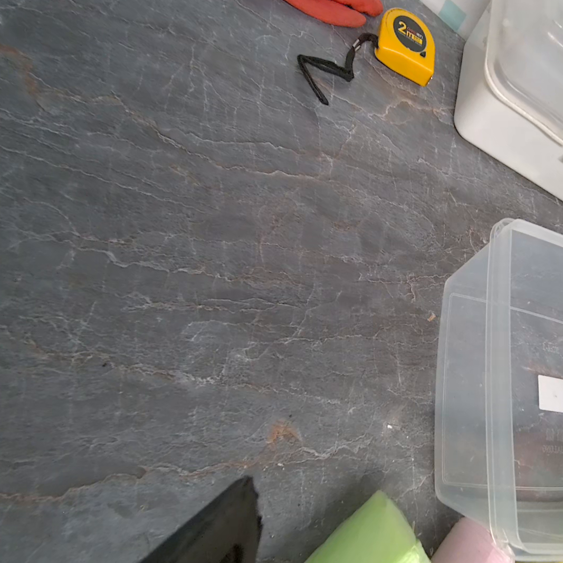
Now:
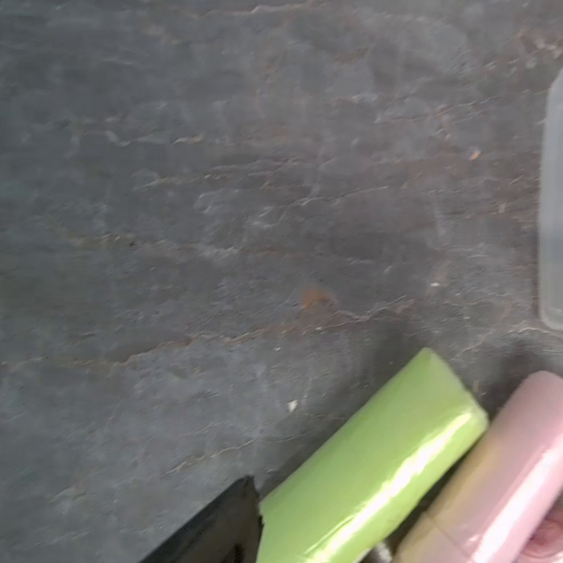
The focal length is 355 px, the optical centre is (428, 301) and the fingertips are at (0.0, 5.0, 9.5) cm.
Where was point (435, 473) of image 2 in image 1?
out of view
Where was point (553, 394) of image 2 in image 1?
[480, 540]
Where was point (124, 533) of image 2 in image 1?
out of view
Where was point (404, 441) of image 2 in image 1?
out of view
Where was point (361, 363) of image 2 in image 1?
[314, 502]
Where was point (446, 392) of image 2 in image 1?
[397, 536]
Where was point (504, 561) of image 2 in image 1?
out of view
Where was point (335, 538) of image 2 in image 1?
out of view
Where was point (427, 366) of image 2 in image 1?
[383, 508]
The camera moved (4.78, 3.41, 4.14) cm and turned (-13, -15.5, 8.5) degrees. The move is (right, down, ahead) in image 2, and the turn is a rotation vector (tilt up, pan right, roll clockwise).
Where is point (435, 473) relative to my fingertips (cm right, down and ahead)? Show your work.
Match in image 1: out of view, so can't triangulate
Depth by eye ≈ 17.8 cm
Right of the camera ≈ 0.3 cm
Down from the camera ≈ 8.1 cm
From the fingertips = (right, down, depth) - fingertips = (0.3, 8.1, 17.8) - (0.0, 5.0, 9.5) = (0.3, 3.1, 8.3) cm
Between the fingers? no
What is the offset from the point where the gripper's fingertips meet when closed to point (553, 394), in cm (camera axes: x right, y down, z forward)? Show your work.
Match in image 1: (480, 540)
Lens distortion: small
Corrected for the turn = (480, 540) rotated by (13, 15.5, -8.5) degrees = (601, 435)
Shift in x = 601 - 553 = 48 px
Pixels from centre = 601 - 428 = 173 px
Depth = (focal length * move right - pixels from centre * move ahead) / shift = (355 * 4.78 - 173 * 4.14) / 48 = (1696.9 - 716.22) / 48 = 980.68 / 48 = 20.4 cm
Right of the camera ≈ 7.2 cm
Down from the camera ≈ 5.1 cm
From the fingertips = (right, down, depth) - fingertips = (7.2, 5.1, 20.4) - (0.0, 5.0, 9.5) = (7.2, 0.1, 10.9) cm
Between the fingers? no
